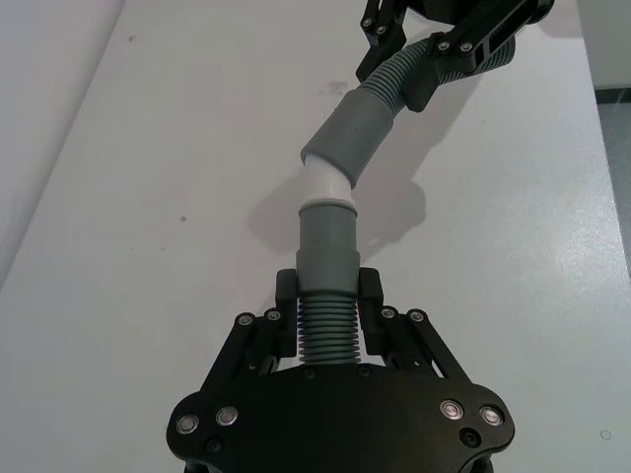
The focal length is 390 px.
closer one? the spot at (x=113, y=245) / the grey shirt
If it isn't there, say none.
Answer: none
